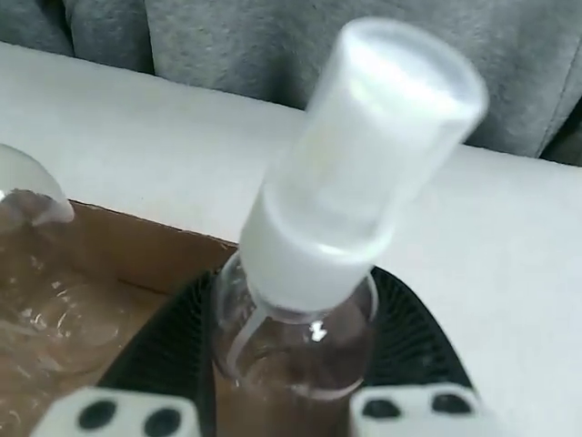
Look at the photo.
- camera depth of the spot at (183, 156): 231 mm
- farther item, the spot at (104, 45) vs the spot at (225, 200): the spot at (104, 45)
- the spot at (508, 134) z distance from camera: 249 mm
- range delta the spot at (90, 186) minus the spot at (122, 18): -75 mm
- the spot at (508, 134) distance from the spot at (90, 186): 240 mm
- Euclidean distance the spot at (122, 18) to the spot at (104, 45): 25 mm
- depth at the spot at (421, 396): 77 mm
